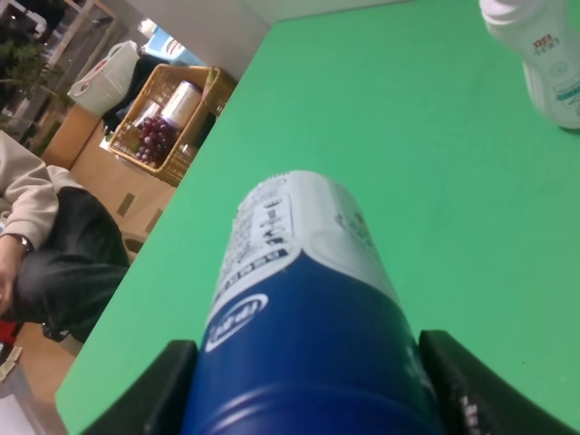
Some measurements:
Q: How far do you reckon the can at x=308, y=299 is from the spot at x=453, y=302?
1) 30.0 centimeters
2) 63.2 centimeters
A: 1
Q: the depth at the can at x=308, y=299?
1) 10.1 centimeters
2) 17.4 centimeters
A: 1
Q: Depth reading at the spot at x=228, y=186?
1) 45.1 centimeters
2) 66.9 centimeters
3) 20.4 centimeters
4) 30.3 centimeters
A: 2
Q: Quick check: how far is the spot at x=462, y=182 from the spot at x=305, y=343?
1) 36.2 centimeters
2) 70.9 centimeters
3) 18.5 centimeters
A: 1
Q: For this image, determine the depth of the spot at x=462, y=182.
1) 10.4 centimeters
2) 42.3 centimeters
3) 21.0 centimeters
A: 2
